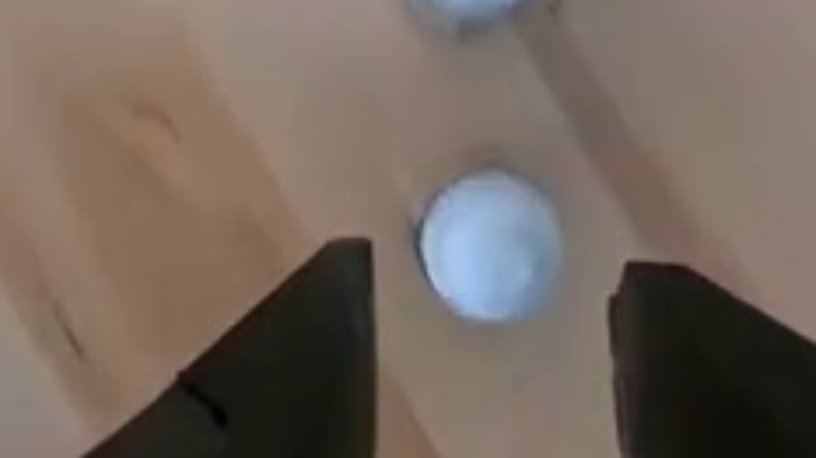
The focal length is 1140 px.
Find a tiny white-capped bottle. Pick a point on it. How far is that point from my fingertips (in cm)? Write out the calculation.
Where the fingertips would meet: pixel (510, 295), depth: about 11.0 cm
Tiny white-capped bottle: pixel (492, 242), depth: about 13.4 cm
Ahead = object depth - fingertip depth = 13.4 - 11.0 = 2.4 cm
Right of the fingertips: about 0.0 cm
Down from the fingertips: about -0.2 cm
Straight-line distance = sqrt(ahead^2 + right^2 + down^2) = sqrt(2.4^2 + 0.0^2 + (-0.2)^2) = 2.4 cm
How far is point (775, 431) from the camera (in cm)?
7.0
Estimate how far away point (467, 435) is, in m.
0.175
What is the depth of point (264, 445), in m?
0.067
